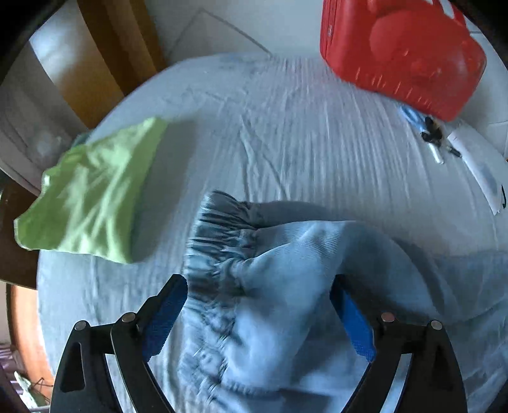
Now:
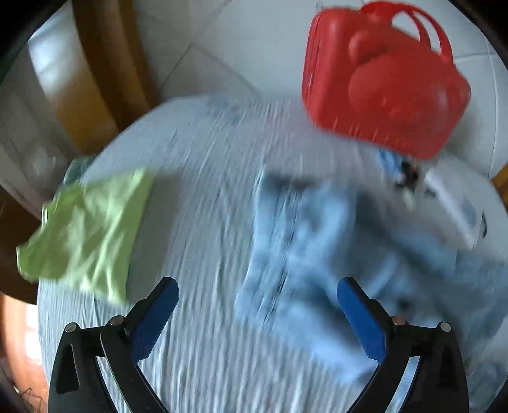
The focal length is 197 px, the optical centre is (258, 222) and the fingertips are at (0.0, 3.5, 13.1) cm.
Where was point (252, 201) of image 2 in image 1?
[277, 140]
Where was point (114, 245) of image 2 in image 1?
[119, 192]
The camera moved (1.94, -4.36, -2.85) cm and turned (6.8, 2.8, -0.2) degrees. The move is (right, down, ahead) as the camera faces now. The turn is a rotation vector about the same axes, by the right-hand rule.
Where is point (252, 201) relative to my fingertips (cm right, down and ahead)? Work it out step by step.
In image 1: (277, 140)
Lens distortion: too large to triangulate
Depth ≈ 24.9 cm
Right of the camera ≈ -0.7 cm
Down from the camera ≈ -2.8 cm
From the fingertips = (right, down, depth) - fingertips = (-0.7, -2.8, 24.9) - (0.0, 3.5, 13.1) = (-0.7, -6.3, 11.8) cm
Between the fingers? no
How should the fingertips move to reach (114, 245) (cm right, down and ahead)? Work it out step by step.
In image 1: (119, 192)
Lens distortion: too large to triangulate
Depth ≈ 20.7 cm
Right of the camera ≈ -18.8 cm
Down from the camera ≈ 2.9 cm
From the fingertips = (right, down, depth) - fingertips = (-18.8, 2.9, 20.7) - (0.0, 3.5, 13.1) = (-18.8, -0.6, 7.6) cm
Between the fingers? no
